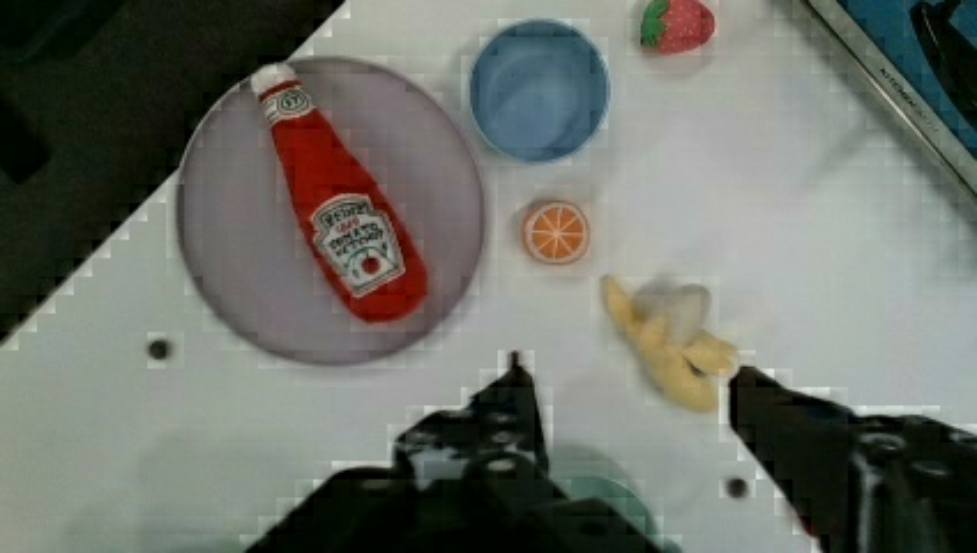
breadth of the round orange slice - 5.3 centimetres
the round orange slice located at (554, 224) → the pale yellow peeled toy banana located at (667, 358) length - 14.2 centimetres
